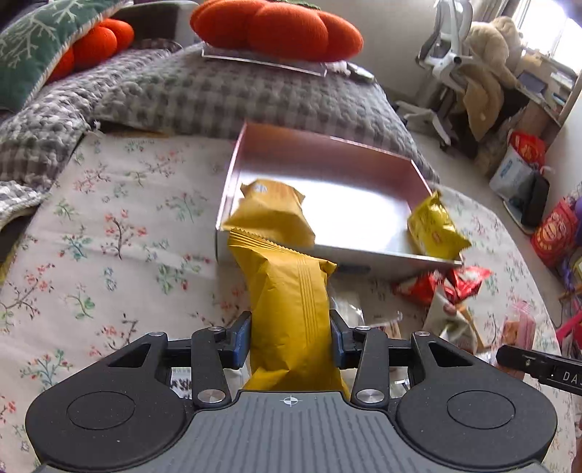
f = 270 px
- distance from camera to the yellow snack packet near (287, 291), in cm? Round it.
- 12 centimeters.
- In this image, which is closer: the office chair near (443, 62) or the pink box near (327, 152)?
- The pink box.
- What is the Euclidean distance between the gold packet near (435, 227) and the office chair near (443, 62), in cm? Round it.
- 159 centimeters.
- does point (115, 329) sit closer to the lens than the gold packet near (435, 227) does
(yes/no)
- Yes.
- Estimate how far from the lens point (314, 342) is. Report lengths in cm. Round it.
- 11 centimeters.
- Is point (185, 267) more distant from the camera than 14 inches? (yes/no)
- No.
